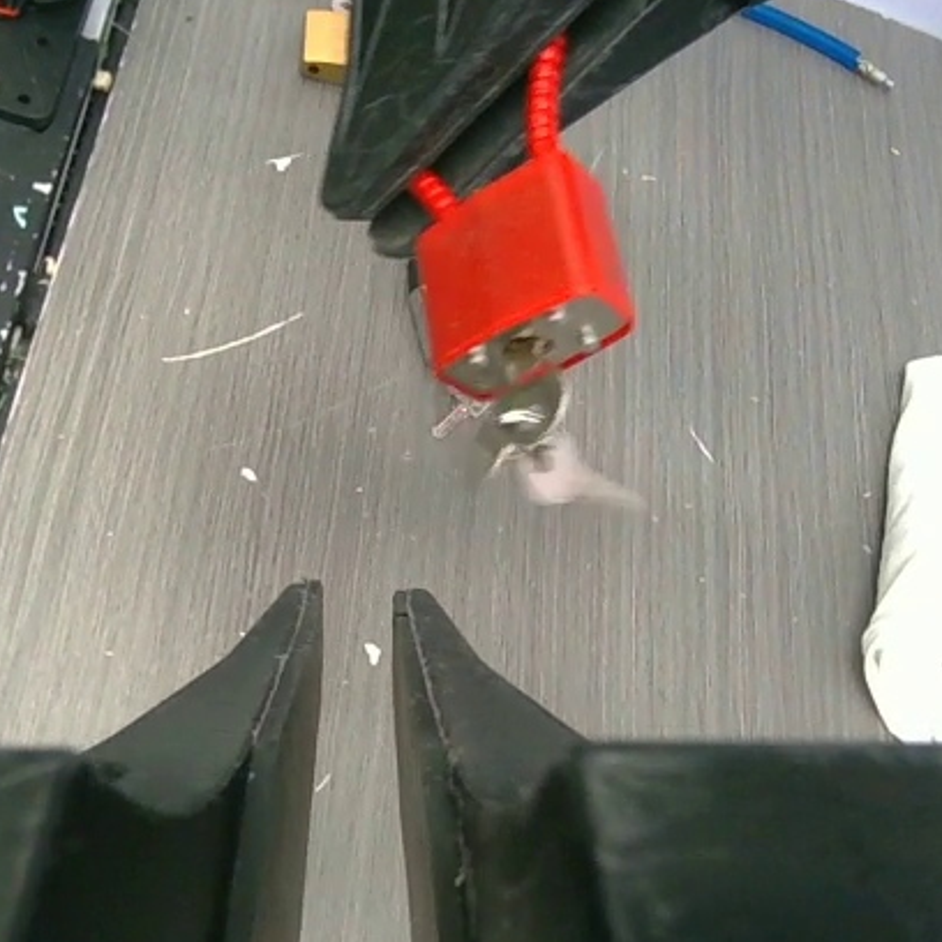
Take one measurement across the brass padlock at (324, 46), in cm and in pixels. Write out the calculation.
Real size: about 4.3 cm
Endpoints: (323, 81), (327, 10)
Size in the image = sqrt((327 - 323)^2 + (81 - 10)^2) = 71 px
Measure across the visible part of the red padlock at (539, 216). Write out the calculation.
Real size: about 3.3 cm
Endpoints: (419, 246), (605, 200)
Size in the image = sqrt((605 - 419)^2 + (246 - 200)^2) = 192 px
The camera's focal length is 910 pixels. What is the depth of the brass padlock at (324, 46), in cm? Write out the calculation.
Depth = focal length * real size / size in the image = 910 * 4.3 / 71 = 55.1 cm
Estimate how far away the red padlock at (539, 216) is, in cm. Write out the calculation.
Depth = focal length * real size / size in the image = 910 * 3.3 / 192 = 15.6 cm
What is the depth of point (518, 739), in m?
0.084
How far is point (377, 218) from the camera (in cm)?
19.7
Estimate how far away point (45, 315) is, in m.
0.447
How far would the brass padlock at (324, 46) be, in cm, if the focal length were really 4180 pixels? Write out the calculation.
Depth = focal length * real size / size in the image = 4180 * 4.3 / 71 = 253.2 cm
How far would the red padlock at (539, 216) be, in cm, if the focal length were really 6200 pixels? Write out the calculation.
Depth = focal length * real size / size in the image = 6200 * 3.3 / 192 = 106.6 cm
